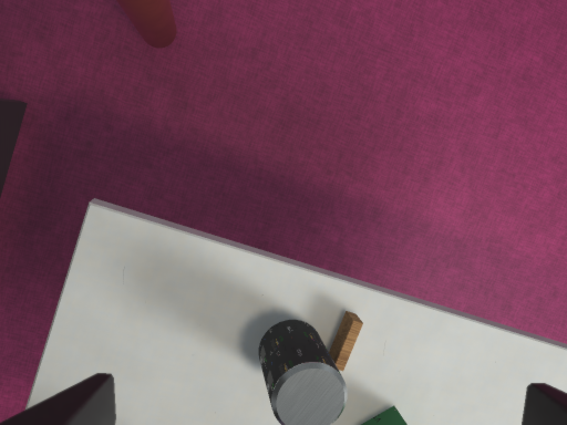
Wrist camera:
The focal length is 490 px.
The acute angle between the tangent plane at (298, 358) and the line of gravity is 0°.
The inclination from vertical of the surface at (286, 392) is 89°.
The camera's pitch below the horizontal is 76°.
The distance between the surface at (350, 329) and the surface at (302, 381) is 0.108 m.
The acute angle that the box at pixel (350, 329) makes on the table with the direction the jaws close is 70°.
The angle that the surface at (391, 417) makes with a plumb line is 0°.
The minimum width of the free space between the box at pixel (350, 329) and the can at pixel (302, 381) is 0.010 m.
